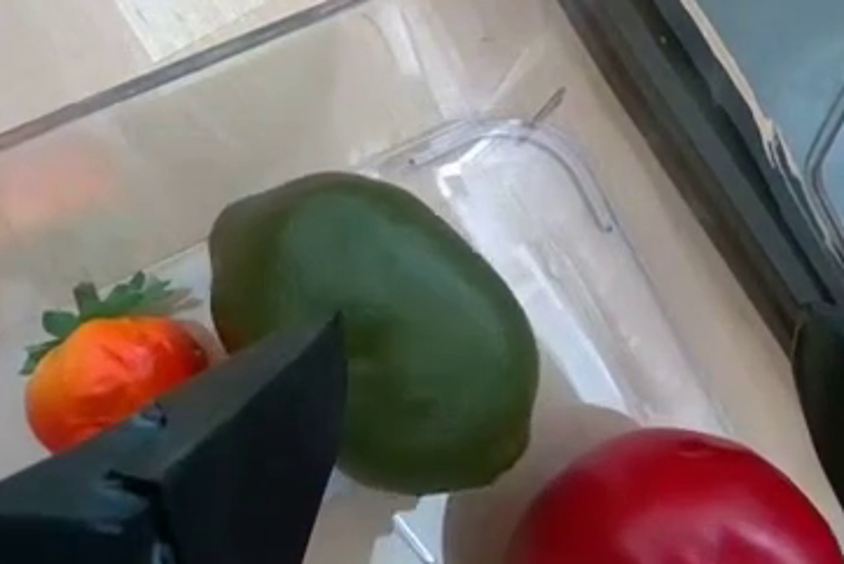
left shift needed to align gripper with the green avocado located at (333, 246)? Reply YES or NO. YES
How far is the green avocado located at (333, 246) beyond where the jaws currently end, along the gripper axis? around 0.027 m
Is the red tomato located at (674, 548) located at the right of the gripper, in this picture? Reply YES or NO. YES
